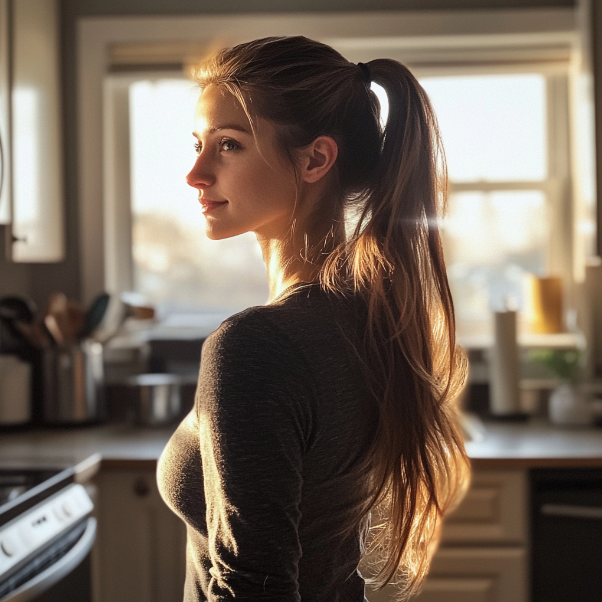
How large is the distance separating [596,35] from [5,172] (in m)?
1.75

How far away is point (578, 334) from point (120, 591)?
1.69 metres

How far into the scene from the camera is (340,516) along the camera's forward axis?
0.74 meters

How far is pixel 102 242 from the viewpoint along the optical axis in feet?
8.37

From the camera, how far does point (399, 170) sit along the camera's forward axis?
0.79 meters

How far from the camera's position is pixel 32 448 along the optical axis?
6.45ft

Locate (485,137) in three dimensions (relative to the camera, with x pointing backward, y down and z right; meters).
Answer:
(-2.64, -0.59, 0.67)

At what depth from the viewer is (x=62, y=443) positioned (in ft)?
6.64

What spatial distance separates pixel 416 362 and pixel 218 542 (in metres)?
0.26

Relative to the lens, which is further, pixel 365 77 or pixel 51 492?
pixel 51 492

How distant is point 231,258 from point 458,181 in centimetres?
87

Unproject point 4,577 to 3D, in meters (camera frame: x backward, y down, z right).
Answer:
(-1.26, 0.48, -0.51)

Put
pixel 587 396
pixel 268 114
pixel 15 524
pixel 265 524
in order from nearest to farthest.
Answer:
pixel 265 524 < pixel 268 114 < pixel 15 524 < pixel 587 396

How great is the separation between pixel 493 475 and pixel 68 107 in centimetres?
186

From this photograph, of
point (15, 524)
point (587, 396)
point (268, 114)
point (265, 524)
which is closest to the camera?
point (265, 524)

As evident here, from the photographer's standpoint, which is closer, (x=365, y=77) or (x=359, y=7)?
(x=365, y=77)

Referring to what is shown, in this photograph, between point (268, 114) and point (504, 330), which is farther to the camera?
point (504, 330)

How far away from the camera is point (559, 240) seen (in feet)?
8.64

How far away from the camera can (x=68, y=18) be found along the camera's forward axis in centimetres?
253

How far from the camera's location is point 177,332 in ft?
8.62

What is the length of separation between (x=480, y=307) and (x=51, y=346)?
1.49 meters

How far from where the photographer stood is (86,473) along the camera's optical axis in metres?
1.73

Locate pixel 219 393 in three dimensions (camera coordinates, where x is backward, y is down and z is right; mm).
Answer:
(-640, 82, -71)
